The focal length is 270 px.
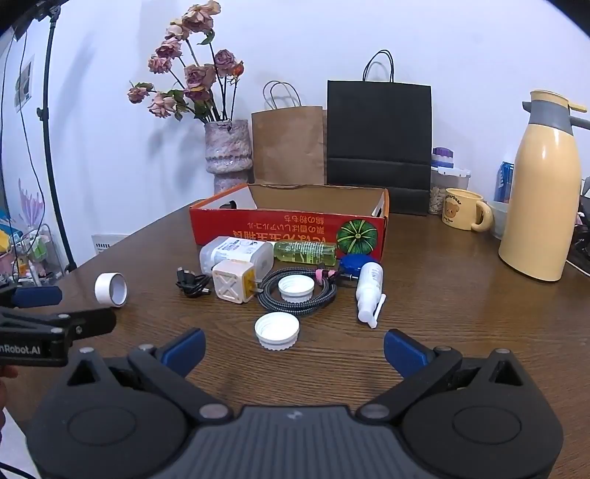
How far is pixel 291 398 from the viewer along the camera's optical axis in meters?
0.193

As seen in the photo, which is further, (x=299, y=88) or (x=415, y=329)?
(x=299, y=88)

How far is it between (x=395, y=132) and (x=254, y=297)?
0.506 metres

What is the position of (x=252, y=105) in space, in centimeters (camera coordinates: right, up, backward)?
(-13.0, 47.8, -70.9)

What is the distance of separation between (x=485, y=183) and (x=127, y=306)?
35.12 inches

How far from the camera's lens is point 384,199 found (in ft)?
1.602

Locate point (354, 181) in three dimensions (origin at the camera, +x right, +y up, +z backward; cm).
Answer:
(14.1, 20.6, -63.4)

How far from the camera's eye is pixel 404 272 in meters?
0.366

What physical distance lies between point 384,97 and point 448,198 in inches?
10.87

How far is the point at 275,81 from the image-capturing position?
66.1 centimetres

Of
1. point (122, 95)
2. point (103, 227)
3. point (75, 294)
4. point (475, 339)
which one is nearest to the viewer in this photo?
point (475, 339)

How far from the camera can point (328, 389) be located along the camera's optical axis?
0.657 feet

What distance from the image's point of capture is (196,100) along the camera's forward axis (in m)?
0.625

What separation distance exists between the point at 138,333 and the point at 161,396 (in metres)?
0.245

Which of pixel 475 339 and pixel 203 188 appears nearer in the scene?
pixel 475 339

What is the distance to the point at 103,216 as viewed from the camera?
1048mm

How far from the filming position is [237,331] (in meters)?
0.268

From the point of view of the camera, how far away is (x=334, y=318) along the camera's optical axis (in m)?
0.284

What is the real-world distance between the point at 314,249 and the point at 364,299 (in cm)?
12.8

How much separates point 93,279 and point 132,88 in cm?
59.2

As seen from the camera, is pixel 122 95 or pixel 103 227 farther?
pixel 103 227

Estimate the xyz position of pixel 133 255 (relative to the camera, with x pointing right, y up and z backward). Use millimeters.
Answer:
(-313, 21, -461)

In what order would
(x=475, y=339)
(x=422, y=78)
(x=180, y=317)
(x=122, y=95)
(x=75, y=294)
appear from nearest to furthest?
(x=475, y=339)
(x=180, y=317)
(x=75, y=294)
(x=422, y=78)
(x=122, y=95)
